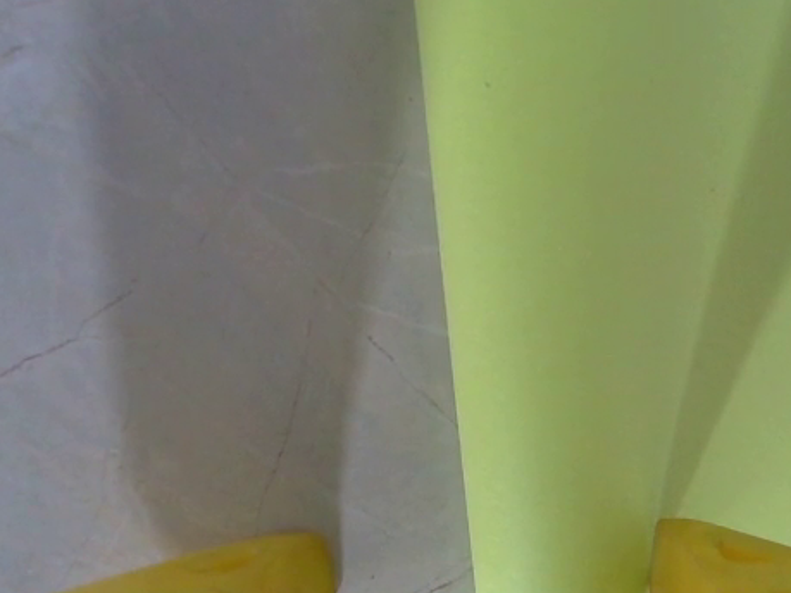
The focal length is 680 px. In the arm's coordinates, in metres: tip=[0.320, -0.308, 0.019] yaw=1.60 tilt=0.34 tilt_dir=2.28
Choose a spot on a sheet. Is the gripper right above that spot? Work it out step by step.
Sheet: pixel (690, 230)
Going straight down, the gripper lands at: (475, 551)
Offset right in the picture ≈ 0.028 m
Offset up in the picture ≈ 0.044 m
Picture right, in the arm's axes = (cos(yaw), sin(yaw)) = (cos(1.60), sin(1.60)) = (-0.029, 1.000)
Picture up, in the arm's axes = (-sin(yaw), cos(yaw)) = (-1.000, -0.029)
Move = offset right * picture right + offset up * picture up = 0.028 * (-0.029, 1.000) + 0.044 * (-1.000, -0.029) = (-0.045, 0.027) m
New position = tip + move = (0.320, -0.308) + (-0.045, 0.027) = (0.275, -0.281) m
Length of the move = sqrt((-0.045)^2 + 0.027^2) = 0.052 m
Lined up (within 0.02 m)? 0.052 >= 0.02, so no
